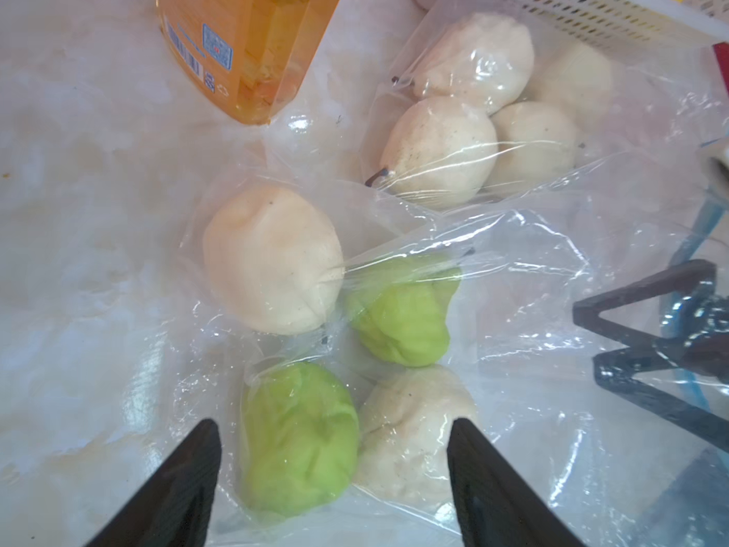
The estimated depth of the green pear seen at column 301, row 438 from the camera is 169 millimetres.
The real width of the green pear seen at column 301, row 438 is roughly 61 millimetres.
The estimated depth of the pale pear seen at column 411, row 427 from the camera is 191 millimetres.
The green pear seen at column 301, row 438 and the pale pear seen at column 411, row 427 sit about 62 millimetres from each other.
